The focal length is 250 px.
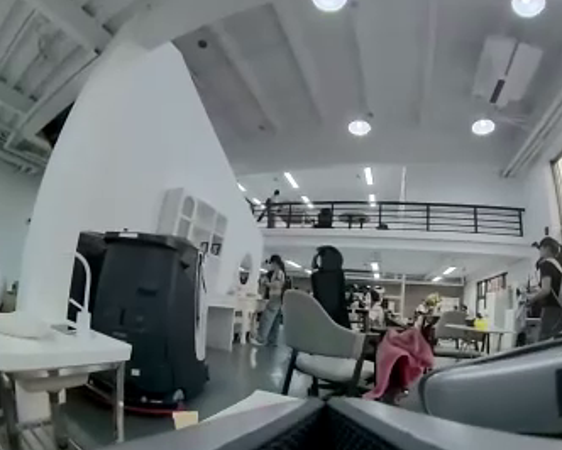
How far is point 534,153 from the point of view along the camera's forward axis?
4.109m

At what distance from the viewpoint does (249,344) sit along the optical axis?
373.1 cm

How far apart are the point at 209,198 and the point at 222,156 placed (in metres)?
0.822

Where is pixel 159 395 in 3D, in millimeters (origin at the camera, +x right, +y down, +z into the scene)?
(-700, 895, 1167)

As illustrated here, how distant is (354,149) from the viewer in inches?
269.81

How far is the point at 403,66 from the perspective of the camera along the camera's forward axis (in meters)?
4.957

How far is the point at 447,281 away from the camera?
591.2 centimetres

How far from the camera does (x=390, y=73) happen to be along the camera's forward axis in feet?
17.137

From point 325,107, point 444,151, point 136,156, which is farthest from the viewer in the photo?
point 325,107

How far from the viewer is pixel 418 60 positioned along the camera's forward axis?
4.650m

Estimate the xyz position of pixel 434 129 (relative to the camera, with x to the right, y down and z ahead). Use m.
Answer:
(4.004, -2.743, 6.099)

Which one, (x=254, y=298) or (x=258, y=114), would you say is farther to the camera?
(x=258, y=114)

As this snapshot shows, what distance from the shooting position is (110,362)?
29.66 inches

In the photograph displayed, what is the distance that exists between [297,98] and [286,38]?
185.9 centimetres

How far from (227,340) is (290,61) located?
6.002 meters

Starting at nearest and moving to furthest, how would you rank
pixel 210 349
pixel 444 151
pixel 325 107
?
1. pixel 210 349
2. pixel 444 151
3. pixel 325 107

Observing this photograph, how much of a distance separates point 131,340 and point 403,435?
1555mm

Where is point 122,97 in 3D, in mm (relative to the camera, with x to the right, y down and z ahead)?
(-1521, -1253, 2248)

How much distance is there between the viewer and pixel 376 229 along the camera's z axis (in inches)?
243.17

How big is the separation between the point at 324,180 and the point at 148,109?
19.098 feet

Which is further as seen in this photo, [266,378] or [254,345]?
[254,345]

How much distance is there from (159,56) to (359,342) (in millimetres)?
3458

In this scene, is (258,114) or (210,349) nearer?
(210,349)
